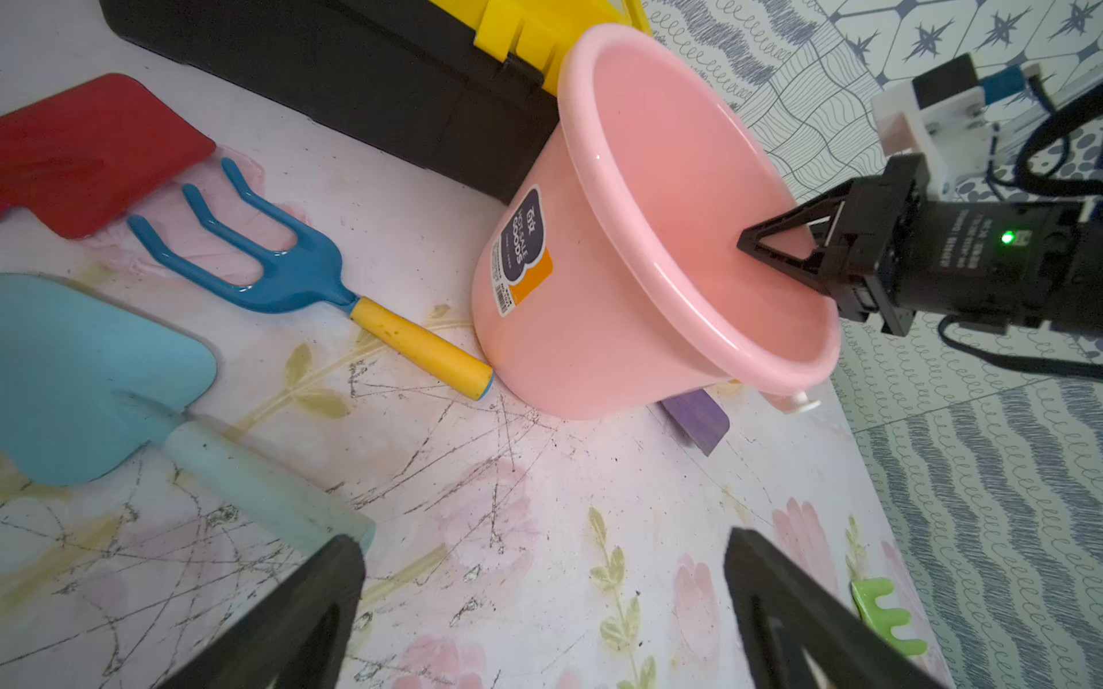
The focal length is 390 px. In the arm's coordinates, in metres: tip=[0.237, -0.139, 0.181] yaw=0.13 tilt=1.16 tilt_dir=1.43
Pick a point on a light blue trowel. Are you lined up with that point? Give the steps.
Light blue trowel: pixel (89, 382)
Going straight down, the gripper lands at: (383, 593)
Gap right in the picture ≈ -0.153 m
Gap up in the picture ≈ 0.074 m
Picture right, in the arm's axes = (cos(yaw), sin(yaw)) = (cos(0.13), sin(0.13)) = (0.992, 0.130)
Picture up, in the arm's axes = (-sin(yaw), cos(yaw)) = (-0.130, 0.992)
Move = gap right · picture right + gap up · picture up = -0.153 · (0.992, 0.130) + 0.074 · (-0.130, 0.992) = (-0.161, 0.054) m
New position = tip + move = (0.237, -0.139) + (-0.161, 0.054) = (0.076, -0.085) m
Length of the move = √((-0.161)² + 0.054²) = 0.170 m
Lined up (within 0.02 m)? 0.170 ≥ 0.02, so no
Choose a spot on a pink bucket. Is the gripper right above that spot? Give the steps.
Pink bucket: pixel (597, 335)
Going straight down, the gripper lands at: (383, 593)
Gap right in the picture ≈ 0.055 m
Gap up in the picture ≈ 0.104 m
Picture right, in the arm's axes = (cos(yaw), sin(yaw)) = (cos(0.13), sin(0.13)) = (0.992, 0.130)
Picture up, in the arm's axes = (-sin(yaw), cos(yaw)) = (-0.130, 0.992)
Move = gap right · picture right + gap up · picture up = 0.055 · (0.992, 0.130) + 0.104 · (-0.130, 0.992) = (0.041, 0.110) m
New position = tip + move = (0.237, -0.139) + (0.041, 0.110) = (0.278, -0.029) m
Length of the move = √(0.041² + 0.110²) = 0.117 m
Lined up (within 0.02 m)? 0.117 ≥ 0.02, so no
